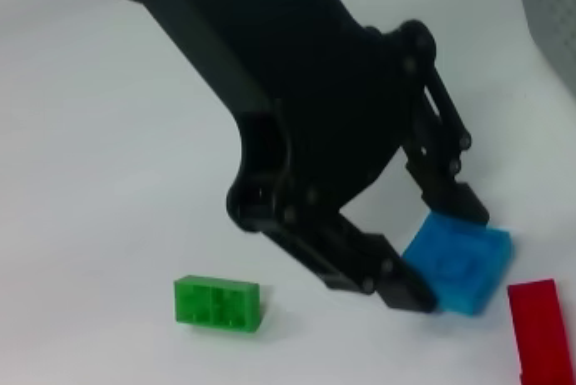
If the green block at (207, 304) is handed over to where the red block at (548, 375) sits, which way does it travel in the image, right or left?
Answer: right
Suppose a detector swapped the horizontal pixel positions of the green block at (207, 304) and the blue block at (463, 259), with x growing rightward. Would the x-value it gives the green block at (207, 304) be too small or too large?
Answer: too large
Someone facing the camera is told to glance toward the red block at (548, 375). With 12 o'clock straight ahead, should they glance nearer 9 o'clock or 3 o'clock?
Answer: 9 o'clock
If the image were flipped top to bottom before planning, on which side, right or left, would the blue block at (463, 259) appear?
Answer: right
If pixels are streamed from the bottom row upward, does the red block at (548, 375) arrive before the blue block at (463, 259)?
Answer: yes
